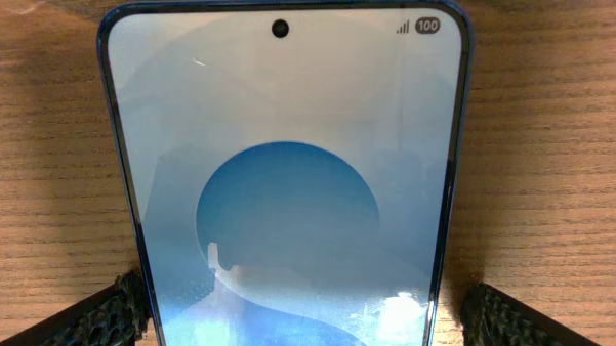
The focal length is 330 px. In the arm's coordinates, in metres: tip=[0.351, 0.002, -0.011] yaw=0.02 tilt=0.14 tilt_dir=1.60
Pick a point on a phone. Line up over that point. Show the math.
Phone: at (287, 102)
Spot straight below the gripper: (303, 302)
Error right in the picture: about -0.005 m
Error up in the picture: about 0.056 m
Picture right, in the arm's axes = (cos(yaw), sin(yaw)) = (cos(0.02), sin(0.02)) = (1.000, 0.020)
Picture up, in the arm's axes = (-sin(yaw), cos(yaw)) = (-0.020, 1.000)
Move = error right * picture right + error up * picture up = -0.005 * (1.000, 0.020) + 0.056 * (-0.020, 1.000) = (-0.006, 0.056) m
New position = tip + move = (0.351, 0.002) + (-0.006, 0.056) = (0.345, 0.058) m
Length of the move = sqrt((-0.006)^2 + 0.056^2) = 0.056 m
Lined up already (within 0.02 m)? 0.056 >= 0.02, so no
